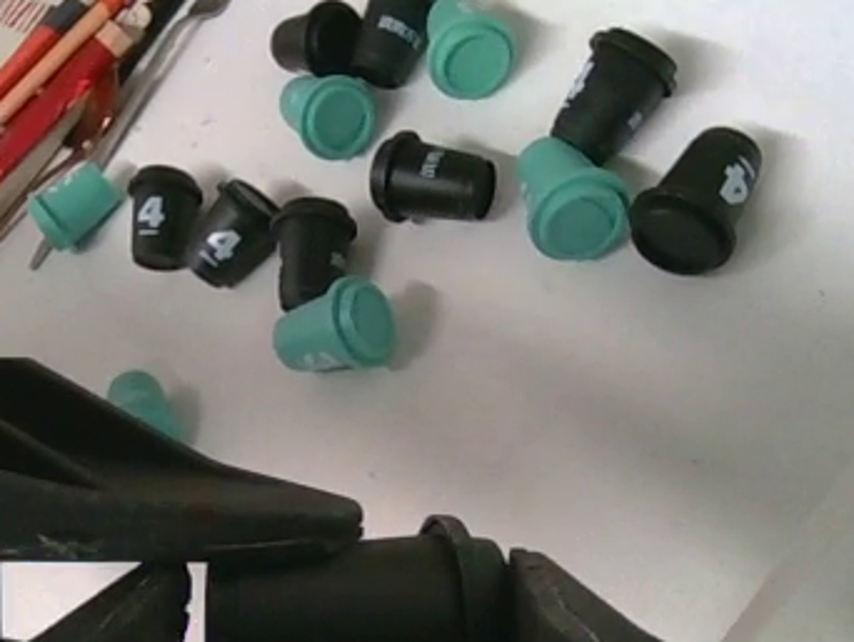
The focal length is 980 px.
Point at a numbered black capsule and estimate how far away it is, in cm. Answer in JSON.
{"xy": [233, 241], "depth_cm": 43.3}
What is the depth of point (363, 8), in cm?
48.3
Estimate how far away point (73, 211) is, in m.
0.510
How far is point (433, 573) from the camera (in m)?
0.146
